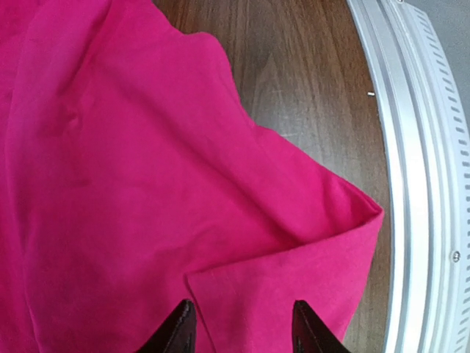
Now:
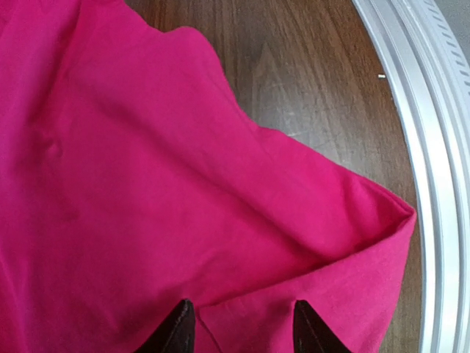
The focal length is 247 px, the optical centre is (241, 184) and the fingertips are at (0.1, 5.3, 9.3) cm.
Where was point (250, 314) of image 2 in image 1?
[232, 283]
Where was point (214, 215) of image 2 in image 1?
[210, 193]
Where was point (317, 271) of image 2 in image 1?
[292, 250]
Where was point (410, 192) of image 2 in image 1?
[384, 197]
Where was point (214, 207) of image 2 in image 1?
[211, 188]
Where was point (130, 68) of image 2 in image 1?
[152, 61]
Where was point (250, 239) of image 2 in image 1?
[238, 217]
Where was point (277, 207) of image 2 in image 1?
[264, 193]
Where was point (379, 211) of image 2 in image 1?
[352, 208]
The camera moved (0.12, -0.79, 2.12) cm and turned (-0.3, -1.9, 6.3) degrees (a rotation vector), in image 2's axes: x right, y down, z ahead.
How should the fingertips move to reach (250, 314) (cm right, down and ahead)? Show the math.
Match in image 1: (232, 283)
Lens distortion: too large to triangulate
Estimated depth ≈ 10.7 cm
Right of the camera ≈ 0.5 cm
Down from the camera ≈ 6.2 cm
Offset = (right, down, depth) - fingertips = (0.5, 6.2, 10.7) - (0.1, 5.3, 9.3) = (0.4, 0.9, 1.4) cm
Is that point where the fingertips would close? maybe
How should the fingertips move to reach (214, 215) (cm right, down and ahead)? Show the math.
Match in image 1: (210, 193)
Lens distortion: small
Corrected for the turn = (210, 193) rotated by (0.3, 1.9, -6.3) degrees = (219, 195)
Disparity in y = 195 - 215 = -20 px
Pixels from centre = 195 - 184 = 11 px
Depth = (focal length * move down - pixels from centre * move ahead) / disparity = (247 * (-0.79) - 11 * 2.12) / (-20) = (-195.13 - 23.32) / (-20) = -218.45 / (-20) = 10.9 cm
Right of the camera = (x - centre x) * depth / focal length = (214 - 241) * 10.9 / 247 = -1.2 cm
Down from the camera = (y - centre y) * depth / focal length = (215 - 184) * 10.9 / 247 = 1.4 cm
Offset = (right, down, depth) - fingertips = (-1.2, 1.4, 10.9) - (0.1, 5.3, 9.3) = (-1.3, -3.9, 1.6) cm
Is that point where the fingertips would close? no
